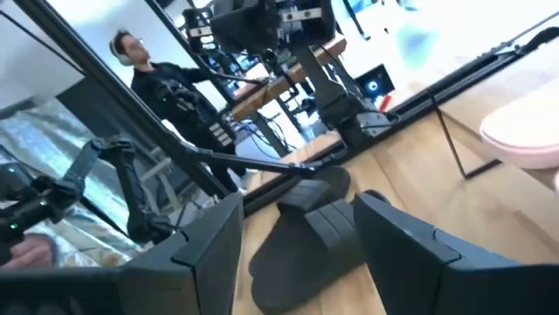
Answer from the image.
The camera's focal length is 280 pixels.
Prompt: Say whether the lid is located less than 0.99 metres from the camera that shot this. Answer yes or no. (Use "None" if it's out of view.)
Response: None

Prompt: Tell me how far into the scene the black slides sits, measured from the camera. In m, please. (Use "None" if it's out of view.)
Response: It's about 0.50 metres away.

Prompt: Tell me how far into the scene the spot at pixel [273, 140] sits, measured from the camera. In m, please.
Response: 1.83 metres or so.

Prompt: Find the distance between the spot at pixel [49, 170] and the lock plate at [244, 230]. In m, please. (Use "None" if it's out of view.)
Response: None

